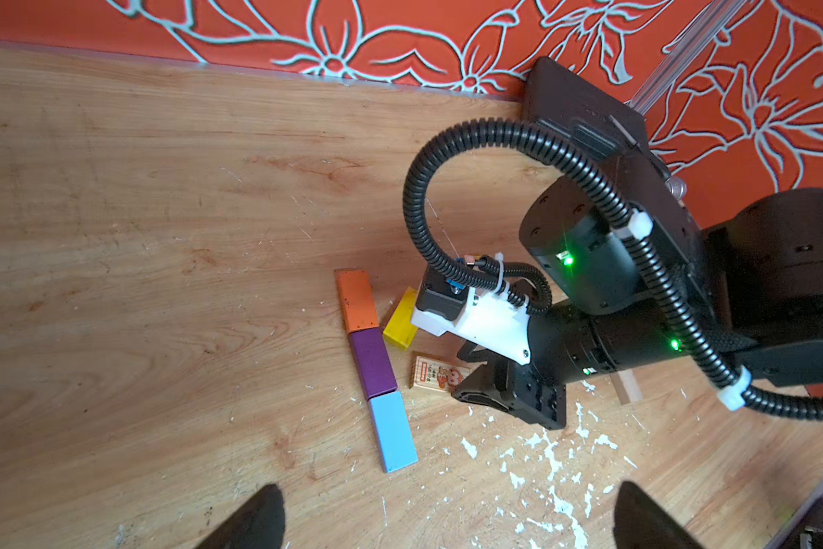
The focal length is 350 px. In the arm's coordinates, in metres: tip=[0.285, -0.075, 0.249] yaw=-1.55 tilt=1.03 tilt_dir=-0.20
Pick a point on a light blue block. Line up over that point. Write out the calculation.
Light blue block: at (393, 428)
Spot straight below the gripper: (349, 511)
Gap right in the picture: about 0.028 m
Gap up in the picture: about 0.059 m
Picture right, in the arm's axes = (cos(yaw), sin(yaw)) = (cos(-1.55), sin(-1.55)) = (0.021, -1.000)
Picture up, in the arm's axes = (-sin(yaw), cos(yaw)) = (1.000, 0.021)
Move = gap right * picture right + gap up * picture up = 0.028 * (0.021, -1.000) + 0.059 * (1.000, 0.021) = (0.060, -0.027) m
Target = tip + move = (0.285, -0.075) + (0.060, -0.027) = (0.345, -0.102) m
Length of the move = sqrt(0.060^2 + (-0.027)^2) = 0.066 m
Lined up already (within 0.02 m)? 0.066 >= 0.02, so no
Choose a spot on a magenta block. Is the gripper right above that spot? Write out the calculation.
Magenta block: at (379, 383)
Spot straight below the gripper: (349, 511)
Gap right in the picture: about 0.012 m
Gap up in the picture: about 0.096 m
Picture right, in the arm's axes = (cos(yaw), sin(yaw)) = (cos(-1.55), sin(-1.55)) = (0.021, -1.000)
Picture up, in the arm's axes = (-sin(yaw), cos(yaw)) = (1.000, 0.021)
Move = gap right * picture right + gap up * picture up = 0.012 * (0.021, -1.000) + 0.096 * (1.000, 0.021) = (0.096, -0.010) m
Target = tip + move = (0.285, -0.075) + (0.096, -0.010) = (0.381, -0.085) m
Length of the move = sqrt(0.096^2 + (-0.010)^2) = 0.097 m
Lined up (within 0.02 m)? 0.097 >= 0.02, so no
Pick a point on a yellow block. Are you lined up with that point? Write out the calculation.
Yellow block: at (400, 331)
Spot straight below the gripper: (349, 511)
Gap right in the picture: about 0.027 m
Gap up in the picture: about 0.147 m
Picture right, in the arm's axes = (cos(yaw), sin(yaw)) = (cos(-1.55), sin(-1.55)) = (0.021, -1.000)
Picture up, in the arm's axes = (-sin(yaw), cos(yaw)) = (1.000, 0.021)
Move = gap right * picture right + gap up * picture up = 0.027 * (0.021, -1.000) + 0.147 * (1.000, 0.021) = (0.148, -0.024) m
Target = tip + move = (0.285, -0.075) + (0.148, -0.024) = (0.433, -0.099) m
Length of the move = sqrt(0.148^2 + (-0.024)^2) = 0.150 m
Lined up (within 0.02 m)? 0.150 >= 0.02, so no
